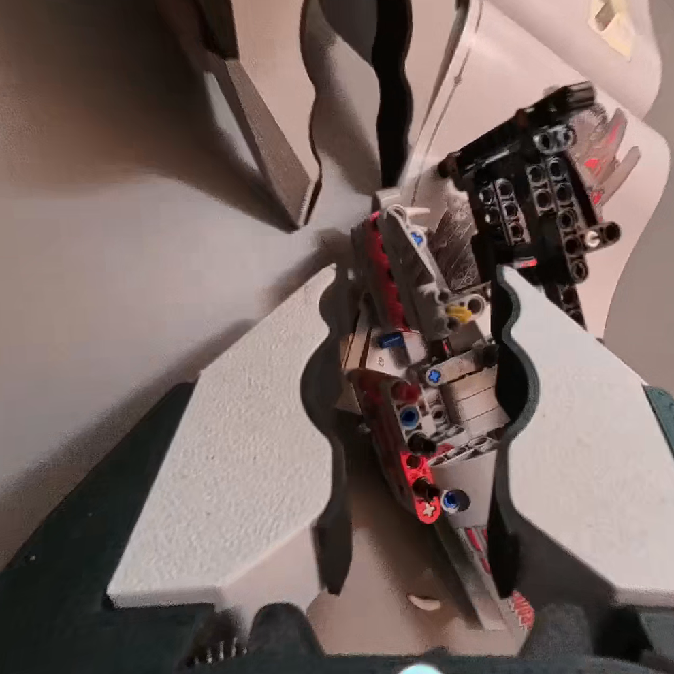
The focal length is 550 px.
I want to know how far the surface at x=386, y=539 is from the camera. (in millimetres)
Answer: around 203 millimetres
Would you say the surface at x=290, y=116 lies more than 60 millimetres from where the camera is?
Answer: yes
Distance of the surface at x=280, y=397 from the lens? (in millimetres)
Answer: around 92 millimetres
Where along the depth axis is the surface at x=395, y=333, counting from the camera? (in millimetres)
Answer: around 181 millimetres
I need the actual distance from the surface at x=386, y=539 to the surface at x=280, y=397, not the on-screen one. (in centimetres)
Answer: around 13.2 centimetres
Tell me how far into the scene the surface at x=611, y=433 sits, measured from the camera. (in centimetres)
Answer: around 7.8 centimetres
